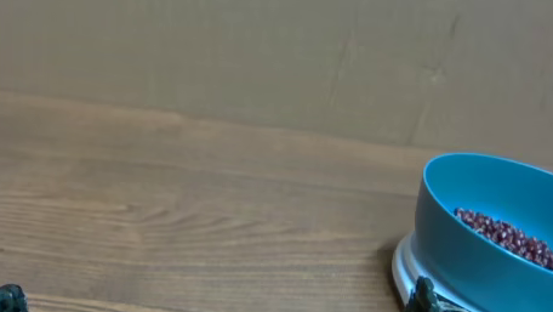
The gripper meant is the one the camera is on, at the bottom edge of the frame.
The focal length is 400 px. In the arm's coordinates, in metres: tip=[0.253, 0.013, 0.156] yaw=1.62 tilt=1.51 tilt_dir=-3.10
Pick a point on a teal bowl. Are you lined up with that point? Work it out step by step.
Teal bowl: at (528, 295)
Spot straight below the gripper: below the picture
Gap right in the picture: about 0.211 m
Gap up in the picture: about 0.111 m
Picture right, in the arm's axes = (cos(yaw), sin(yaw)) = (cos(1.62), sin(1.62)) = (-0.049, 0.999)
Picture up, in the arm's axes = (-sin(yaw), cos(yaw)) = (-0.999, -0.049)
Move = gap right * picture right + gap up * picture up = 0.211 * (-0.049, 0.999) + 0.111 * (-0.999, -0.049) = (-0.121, 0.205) m
Goal = tip + move = (0.253, 0.013) + (-0.121, 0.205) = (0.132, 0.218) m
Distance to move = sqrt((-0.121)^2 + 0.205^2) = 0.238 m
Lined up (within 0.02 m)? 0.238 >= 0.02, so no
